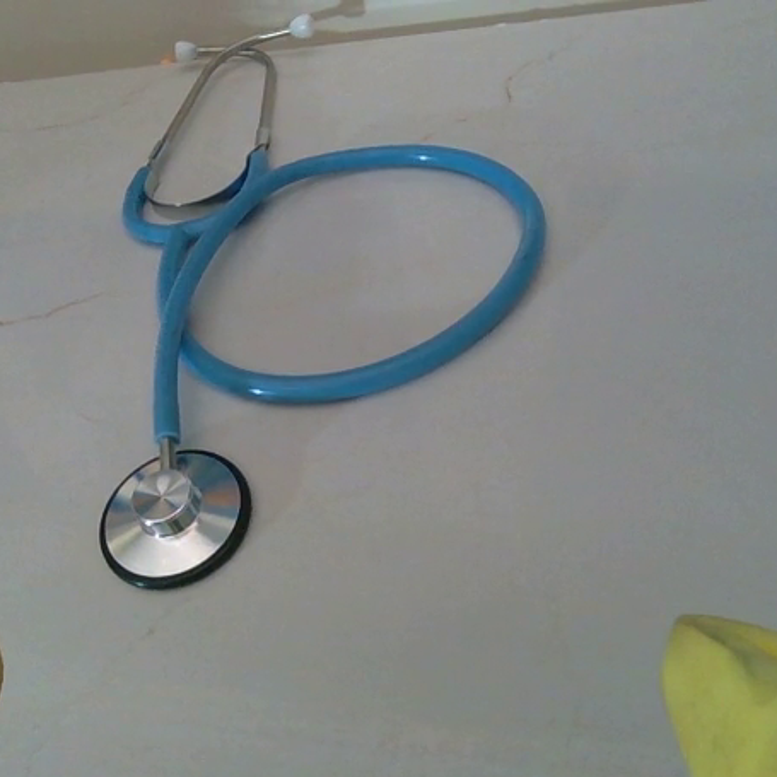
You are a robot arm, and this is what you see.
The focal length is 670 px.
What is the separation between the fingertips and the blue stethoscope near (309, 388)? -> 0.13 m.
